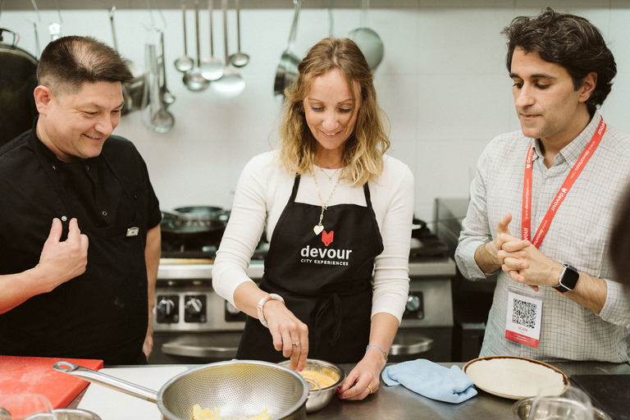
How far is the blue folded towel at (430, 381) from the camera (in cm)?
123.7
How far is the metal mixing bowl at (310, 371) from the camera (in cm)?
115.0
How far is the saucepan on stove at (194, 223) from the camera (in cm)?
249.0
